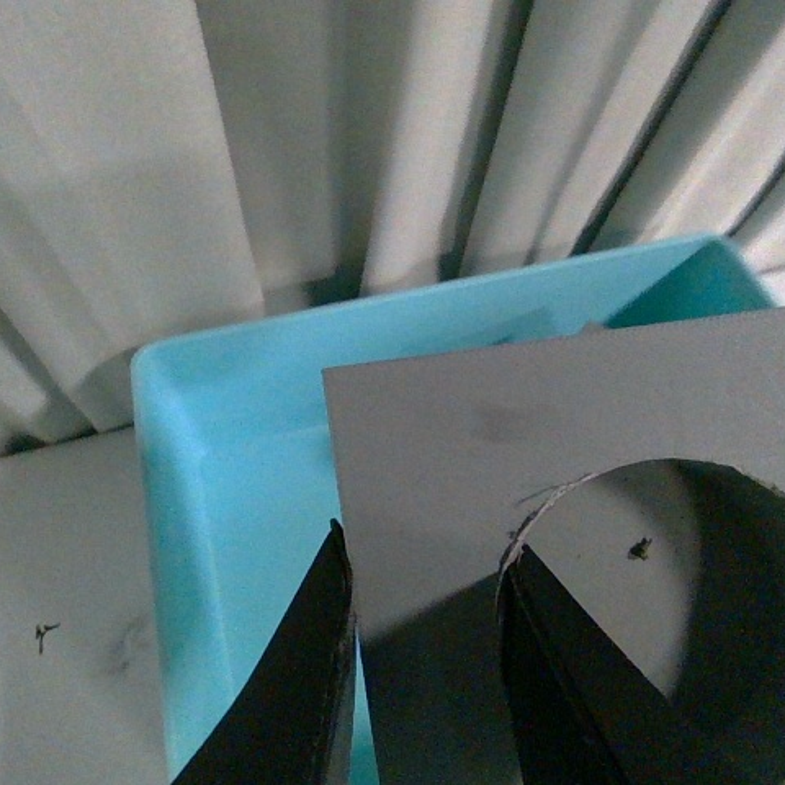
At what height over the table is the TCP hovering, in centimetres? 25.6
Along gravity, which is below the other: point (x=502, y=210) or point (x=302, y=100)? point (x=502, y=210)
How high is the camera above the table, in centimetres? 35.4
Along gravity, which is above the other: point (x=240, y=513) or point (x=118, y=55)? point (x=118, y=55)
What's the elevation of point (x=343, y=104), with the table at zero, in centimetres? 19.1
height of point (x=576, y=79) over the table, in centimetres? 19.9
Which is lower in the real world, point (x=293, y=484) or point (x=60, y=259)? point (x=293, y=484)
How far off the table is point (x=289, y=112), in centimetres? 19.3
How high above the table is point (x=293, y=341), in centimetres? 8.3
